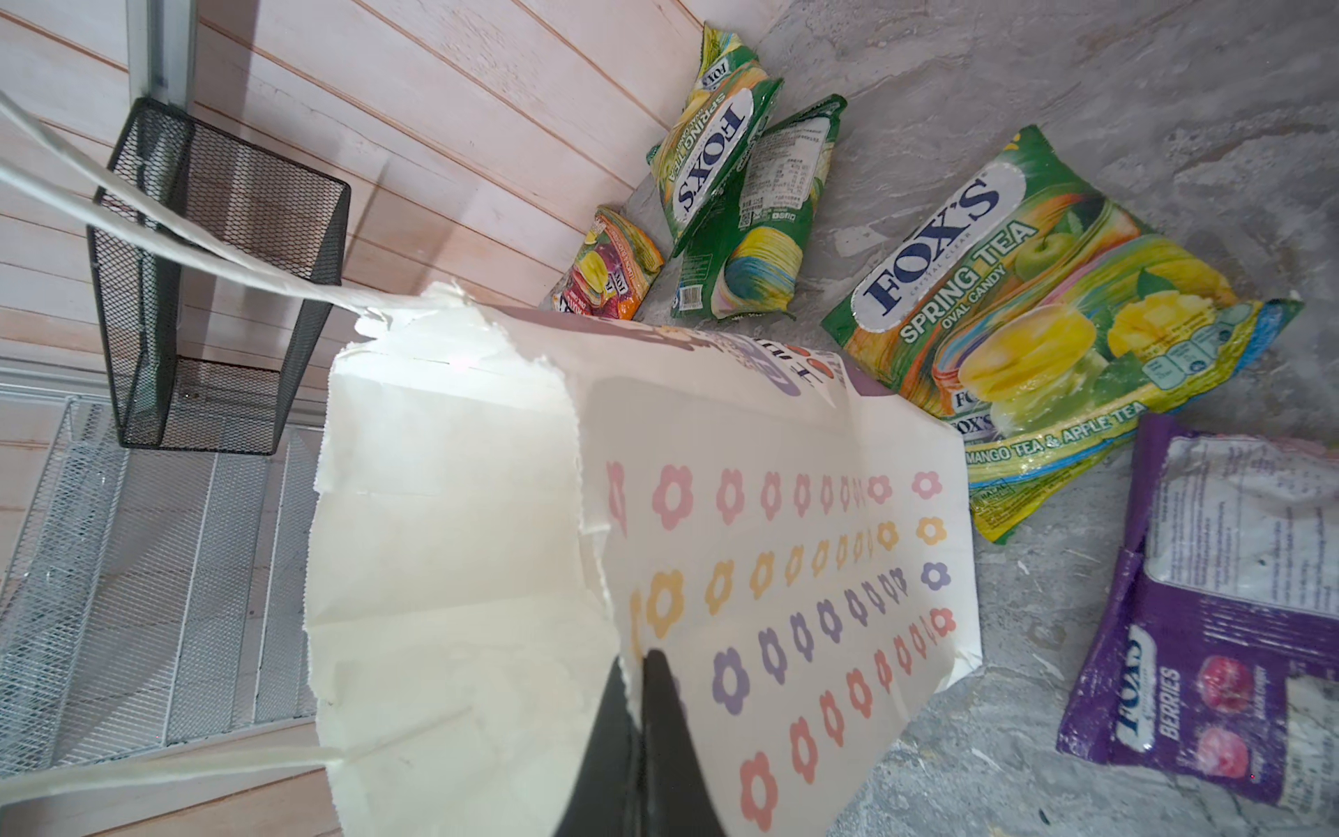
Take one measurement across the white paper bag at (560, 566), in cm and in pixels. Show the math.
True size ≈ 30.4 cm
Edge pixels: (309, 565), (973, 570)
Size in pixels = √((973 − 309)² + (570 − 565)²) = 664 px
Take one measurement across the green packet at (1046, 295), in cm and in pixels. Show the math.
True size ≈ 13.0 cm
Edge pixels: (963, 186), (1139, 416)
Size in pixels = √((1139 − 963)² + (416 − 186)²) = 290 px
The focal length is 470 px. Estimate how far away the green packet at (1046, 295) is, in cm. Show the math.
Depth = focal length × true size ÷ size in pixels = 470 × 13.0 ÷ 290 = 21.1 cm
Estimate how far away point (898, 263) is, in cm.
27.1
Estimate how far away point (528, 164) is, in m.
0.47
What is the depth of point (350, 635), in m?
0.20
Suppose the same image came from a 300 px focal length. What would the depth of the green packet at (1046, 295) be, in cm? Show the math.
Depth = focal length × true size ÷ size in pixels = 300 × 13.0 ÷ 290 = 13.4 cm
